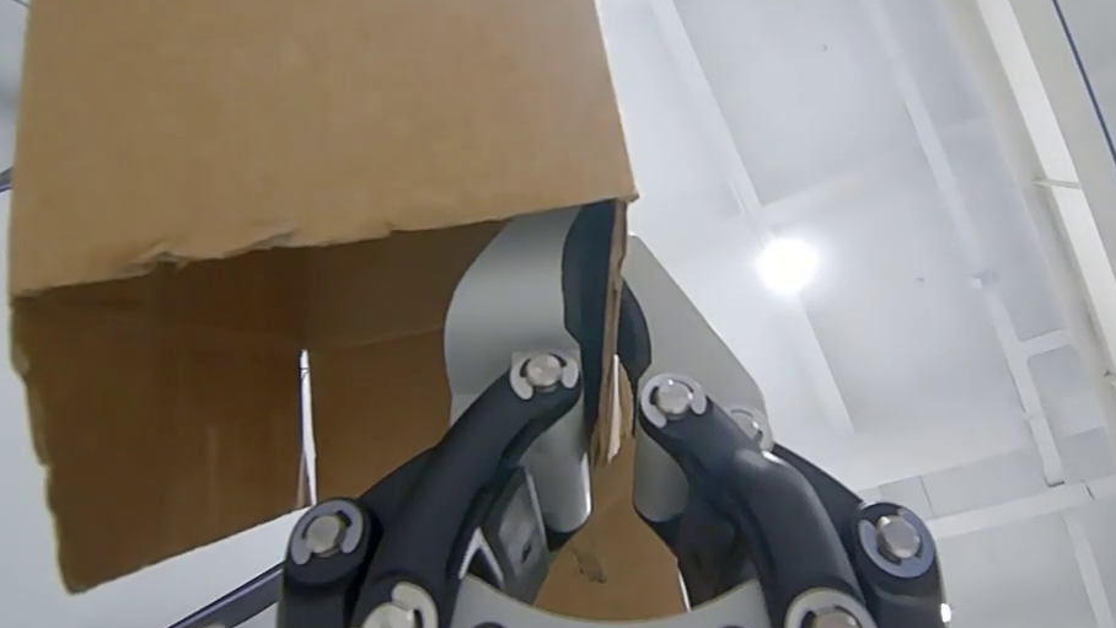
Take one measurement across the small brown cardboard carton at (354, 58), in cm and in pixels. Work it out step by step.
Actual size ≈ 9.7 cm
Edge pixels: (19, 131), (594, 7)
Apparent size = √((594 − 19)² + (131 − 7)²) = 588 px
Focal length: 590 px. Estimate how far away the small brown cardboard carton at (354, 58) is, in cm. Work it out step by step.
Depth = focal length × actual size ÷ apparent size = 590 × 9.7 ÷ 588 = 9.7 cm
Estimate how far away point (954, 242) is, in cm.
456.8
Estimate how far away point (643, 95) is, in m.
5.014
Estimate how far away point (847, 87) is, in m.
4.621
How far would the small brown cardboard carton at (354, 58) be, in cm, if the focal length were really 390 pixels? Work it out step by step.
Depth = focal length × actual size ÷ apparent size = 390 × 9.7 ÷ 588 = 6.4 cm
